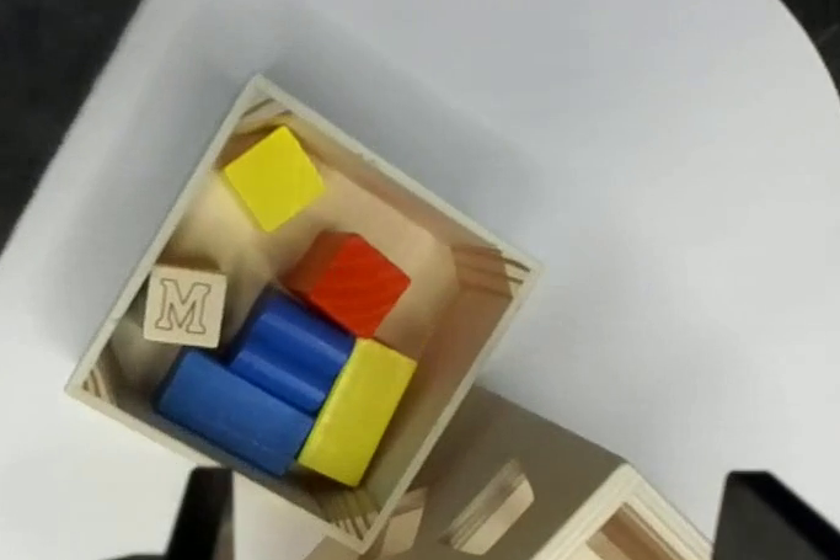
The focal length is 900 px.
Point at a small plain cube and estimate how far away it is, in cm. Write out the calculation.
Location: (183, 305)
Edge pixels: (146, 301), (223, 310)
Span in pixels = √((223 - 146)² + (310 - 301)²) = 78 px
Actual span ≈ 3.0 cm
Distance = focal length × actual span / span in pixels = 900 × 3.0 / 78 = 34.6 cm
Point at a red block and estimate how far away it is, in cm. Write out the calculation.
Location: (354, 283)
Edge pixels: (324, 314), (375, 246)
Span in pixels = √((375 - 324)² + (314 - 246)²) = 85 px
Actual span ≈ 3.2 cm
Distance = focal length × actual span / span in pixels = 900 × 3.2 / 85 = 33.9 cm
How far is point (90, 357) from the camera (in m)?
0.324
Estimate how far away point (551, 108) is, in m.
0.397
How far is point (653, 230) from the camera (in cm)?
41.6
